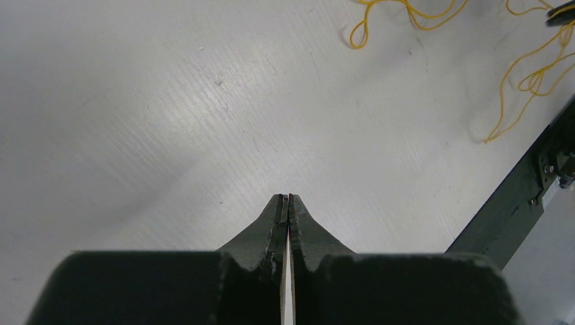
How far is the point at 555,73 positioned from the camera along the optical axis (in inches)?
16.04

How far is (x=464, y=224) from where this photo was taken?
36.1 centimetres

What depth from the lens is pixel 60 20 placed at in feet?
0.495

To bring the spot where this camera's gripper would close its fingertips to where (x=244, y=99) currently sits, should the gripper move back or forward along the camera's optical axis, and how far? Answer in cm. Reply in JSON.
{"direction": "forward", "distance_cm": 5.5}

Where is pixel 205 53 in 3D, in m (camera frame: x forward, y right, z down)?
(0.187, -0.055, -0.072)

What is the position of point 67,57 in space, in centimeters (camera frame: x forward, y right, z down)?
(15.5, -12.0, -5.8)

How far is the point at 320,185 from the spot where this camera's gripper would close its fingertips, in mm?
101

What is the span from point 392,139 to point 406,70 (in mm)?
65

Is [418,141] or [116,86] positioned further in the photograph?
[418,141]

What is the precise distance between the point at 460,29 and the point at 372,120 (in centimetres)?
14.6

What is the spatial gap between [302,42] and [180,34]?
86mm

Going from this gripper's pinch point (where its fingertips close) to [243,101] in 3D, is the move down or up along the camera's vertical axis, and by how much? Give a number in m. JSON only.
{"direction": "up", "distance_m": 0.063}

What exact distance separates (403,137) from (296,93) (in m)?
0.125

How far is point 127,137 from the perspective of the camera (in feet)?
0.572

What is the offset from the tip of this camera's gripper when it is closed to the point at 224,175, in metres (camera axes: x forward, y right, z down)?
(0.057, -0.046, -0.012)

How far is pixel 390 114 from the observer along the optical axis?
0.272m

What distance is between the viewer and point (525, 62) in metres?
0.367

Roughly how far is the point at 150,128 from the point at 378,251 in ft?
0.771

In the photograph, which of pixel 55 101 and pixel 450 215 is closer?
pixel 55 101

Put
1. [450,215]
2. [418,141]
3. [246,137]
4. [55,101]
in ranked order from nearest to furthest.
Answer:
[55,101], [246,137], [418,141], [450,215]

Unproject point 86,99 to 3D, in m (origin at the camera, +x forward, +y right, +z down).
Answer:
(0.162, -0.114, -0.037)

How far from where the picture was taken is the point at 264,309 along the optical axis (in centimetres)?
5.4

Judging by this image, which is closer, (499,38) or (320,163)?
(320,163)

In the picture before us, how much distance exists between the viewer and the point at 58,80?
15.5 cm

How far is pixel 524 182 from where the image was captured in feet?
1.371

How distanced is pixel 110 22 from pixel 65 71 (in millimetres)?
36

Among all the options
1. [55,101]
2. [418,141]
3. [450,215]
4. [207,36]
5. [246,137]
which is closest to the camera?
[55,101]
